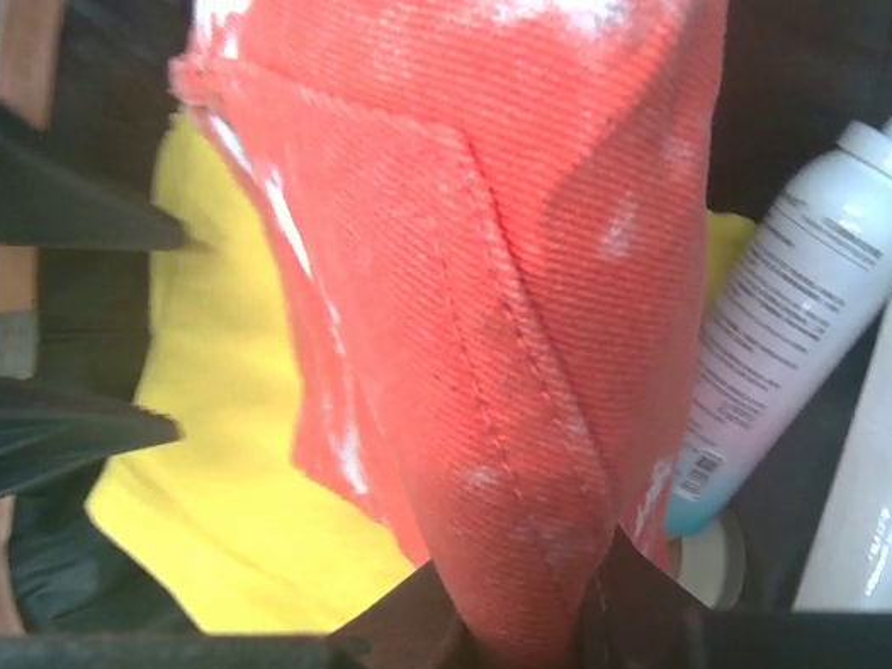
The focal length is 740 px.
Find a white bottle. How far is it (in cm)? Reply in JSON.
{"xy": [833, 253], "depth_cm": 21.5}
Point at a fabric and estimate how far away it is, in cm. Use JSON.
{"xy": [272, 559], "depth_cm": 34.5}
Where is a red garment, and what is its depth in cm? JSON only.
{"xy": [473, 134], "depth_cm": 7.9}
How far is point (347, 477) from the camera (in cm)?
18.3
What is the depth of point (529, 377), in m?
0.083
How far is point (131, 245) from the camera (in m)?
0.308
